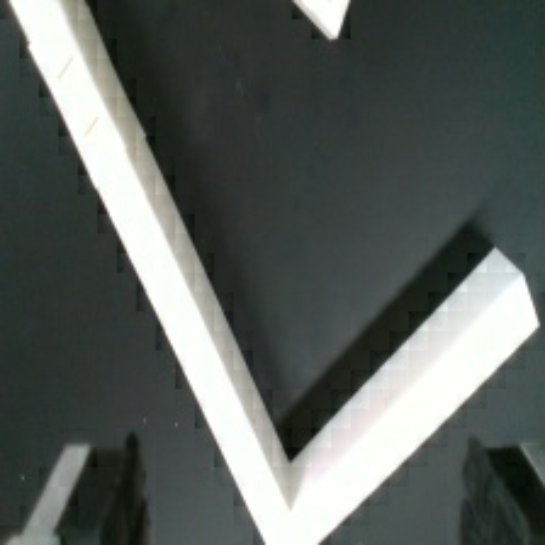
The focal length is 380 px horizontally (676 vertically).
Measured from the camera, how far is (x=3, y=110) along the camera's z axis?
0.19 meters
